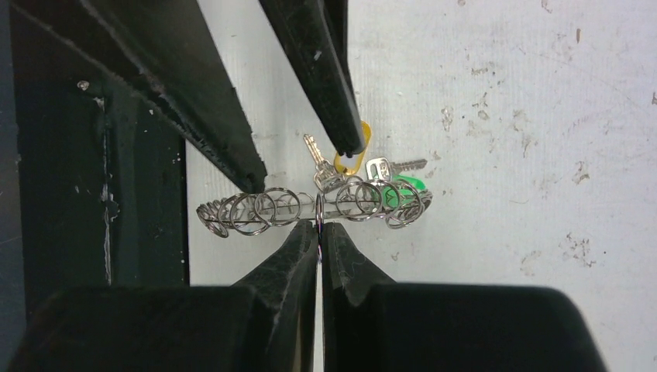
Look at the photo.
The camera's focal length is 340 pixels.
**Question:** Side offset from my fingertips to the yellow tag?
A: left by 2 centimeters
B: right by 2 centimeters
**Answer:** B

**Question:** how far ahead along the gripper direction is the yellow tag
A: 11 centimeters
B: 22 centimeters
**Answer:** A

